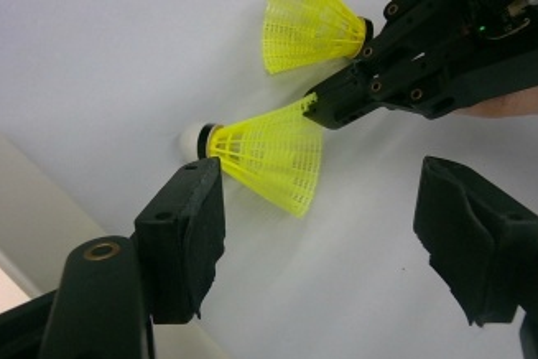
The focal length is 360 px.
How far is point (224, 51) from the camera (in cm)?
24.4
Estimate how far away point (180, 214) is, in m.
0.077
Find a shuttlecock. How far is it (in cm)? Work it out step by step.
Location: (315, 30)
Endpoints: (264, 37), (366, 37)
Span in pixels = 366 - 264 = 102 px
Physical span ~ 6.7 cm
Depth = focal length * physical span / span in pixels = 360 * 6.7 / 102 = 23.6 cm
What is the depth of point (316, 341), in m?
0.212
